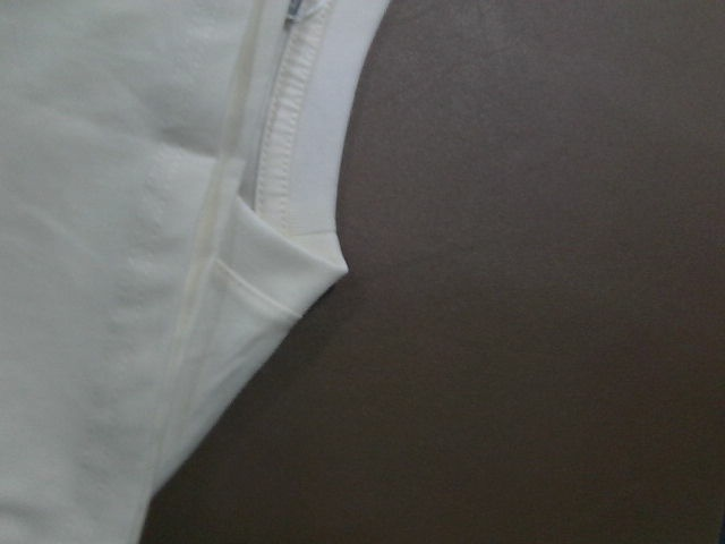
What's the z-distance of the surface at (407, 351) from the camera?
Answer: ~19 centimetres.
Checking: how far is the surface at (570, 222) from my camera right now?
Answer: ~20 centimetres.
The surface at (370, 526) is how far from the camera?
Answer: ~18 centimetres.
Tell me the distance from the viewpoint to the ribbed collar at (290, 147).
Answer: ~18 centimetres.
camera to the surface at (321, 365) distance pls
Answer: ~18 centimetres.
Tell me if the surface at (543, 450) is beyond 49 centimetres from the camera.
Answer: No.
